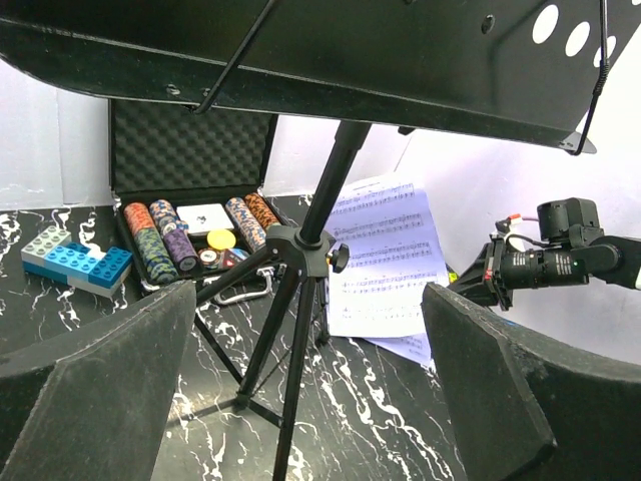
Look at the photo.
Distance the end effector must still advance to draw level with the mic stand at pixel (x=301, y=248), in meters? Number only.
0.133
